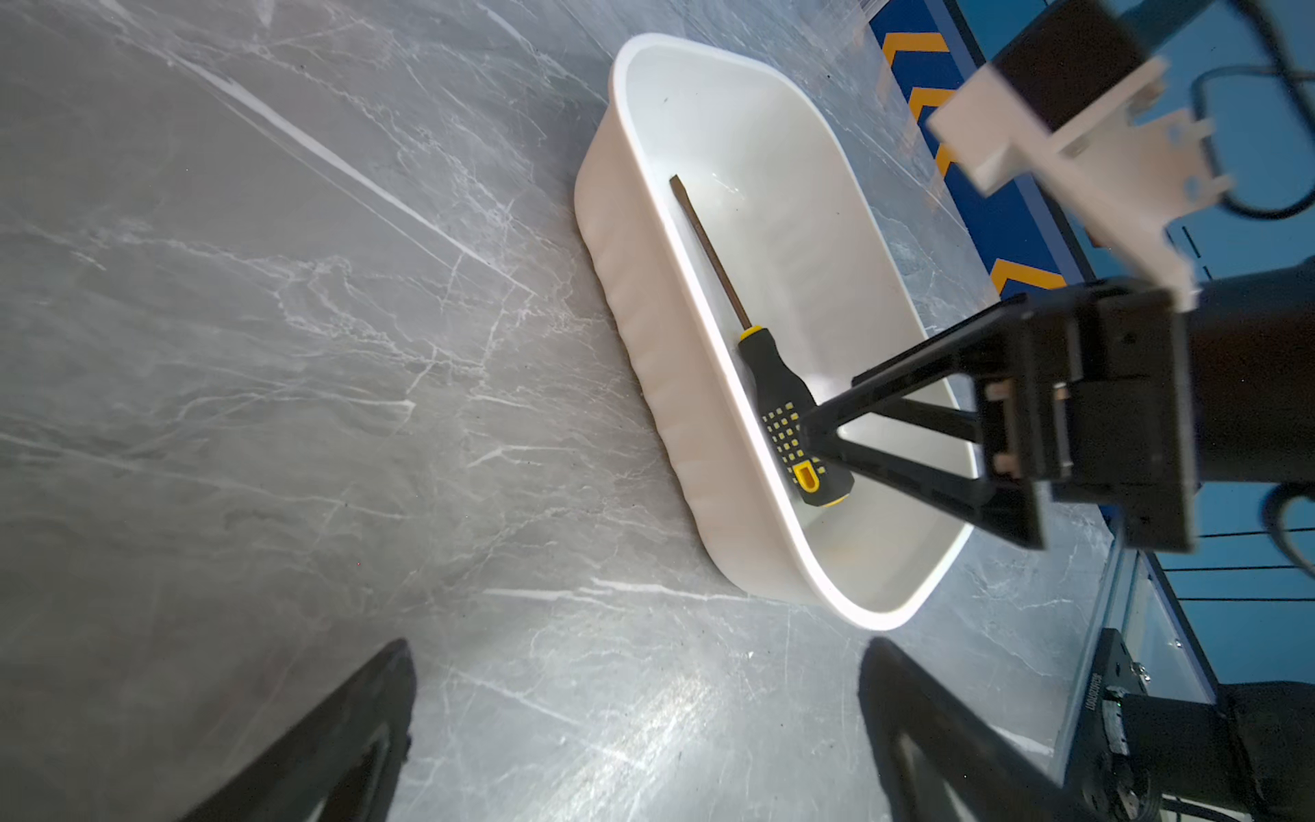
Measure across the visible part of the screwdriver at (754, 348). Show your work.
Actual size ≈ 19.5 cm
Endpoints: (669, 180), (833, 504)
Apparent size = √((833 − 669)² + (504 − 180)²) = 363 px
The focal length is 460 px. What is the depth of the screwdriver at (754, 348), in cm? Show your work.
Distance = focal length × actual size / apparent size = 460 × 19.5 / 363 = 24.7 cm
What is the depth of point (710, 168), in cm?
28.9
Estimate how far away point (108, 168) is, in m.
0.136
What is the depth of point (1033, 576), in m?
0.395
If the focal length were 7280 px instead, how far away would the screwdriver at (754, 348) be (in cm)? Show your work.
Distance = focal length × actual size / apparent size = 7280 × 19.5 / 363 = 391.1 cm
